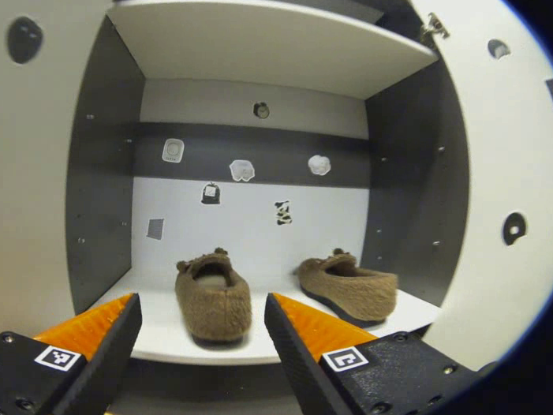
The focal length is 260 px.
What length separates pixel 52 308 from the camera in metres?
0.133

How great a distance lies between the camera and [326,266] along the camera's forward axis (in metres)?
0.377

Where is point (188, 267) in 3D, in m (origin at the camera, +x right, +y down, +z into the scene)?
(-0.117, 0.096, 0.325)

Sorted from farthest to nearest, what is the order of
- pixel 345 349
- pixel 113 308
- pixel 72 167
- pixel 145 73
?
pixel 145 73, pixel 72 167, pixel 113 308, pixel 345 349

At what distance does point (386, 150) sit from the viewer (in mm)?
471

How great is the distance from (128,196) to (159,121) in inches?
6.65

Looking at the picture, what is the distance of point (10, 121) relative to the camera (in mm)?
76

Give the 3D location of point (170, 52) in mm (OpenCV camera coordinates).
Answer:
(-156, -288, 309)

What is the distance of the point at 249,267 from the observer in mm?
489

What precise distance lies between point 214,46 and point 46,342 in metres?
0.439

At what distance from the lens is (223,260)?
0.325 metres

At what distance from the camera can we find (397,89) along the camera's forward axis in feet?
1.319

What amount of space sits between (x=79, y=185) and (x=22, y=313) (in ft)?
0.562

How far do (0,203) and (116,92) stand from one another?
0.898 feet

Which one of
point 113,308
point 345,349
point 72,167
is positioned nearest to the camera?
point 345,349

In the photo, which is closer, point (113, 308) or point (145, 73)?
point (113, 308)

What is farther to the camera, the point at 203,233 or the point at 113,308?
the point at 203,233

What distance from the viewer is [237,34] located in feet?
0.928

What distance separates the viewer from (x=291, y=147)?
474 millimetres

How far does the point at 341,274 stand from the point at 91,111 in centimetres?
42.5

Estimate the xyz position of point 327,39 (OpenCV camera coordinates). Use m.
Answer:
(0.100, -0.275, 0.296)

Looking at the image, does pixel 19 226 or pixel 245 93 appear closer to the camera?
pixel 19 226

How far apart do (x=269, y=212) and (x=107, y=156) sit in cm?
30.8
